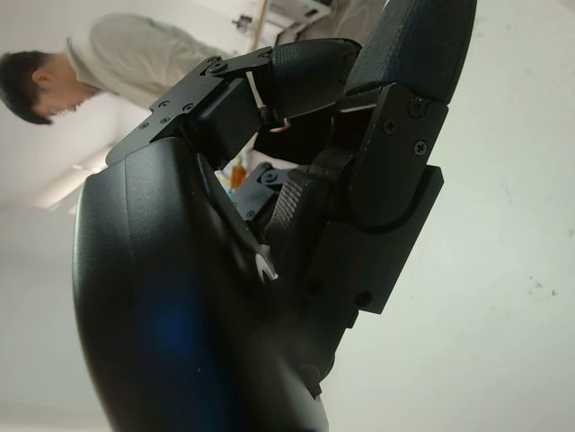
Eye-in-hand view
Estimate the real-world distance between the point at x=500, y=349 and the point at x=572, y=240. Answer in a sentence. The real-world distance between the point at x=500, y=349 and the point at x=572, y=240 is approximately 7 cm.
For this photo, is the point at x=500, y=349 or the point at x=572, y=240 closer to the camera? Answer in a sentence. Checking the point at x=500, y=349 against the point at x=572, y=240, the one with less depth is the point at x=572, y=240.
how far away is the point at x=541, y=293 from the camera in this shot
Answer in a sentence. The point at x=541, y=293 is at a depth of 13 cm.
